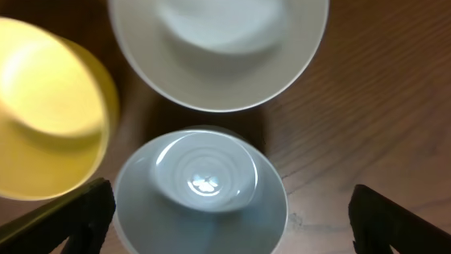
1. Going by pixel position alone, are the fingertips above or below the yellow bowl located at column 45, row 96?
below
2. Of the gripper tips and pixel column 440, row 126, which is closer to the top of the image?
pixel column 440, row 126
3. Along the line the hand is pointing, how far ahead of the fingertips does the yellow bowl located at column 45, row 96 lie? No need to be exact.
12 centimetres
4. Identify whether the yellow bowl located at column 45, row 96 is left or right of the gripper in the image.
left
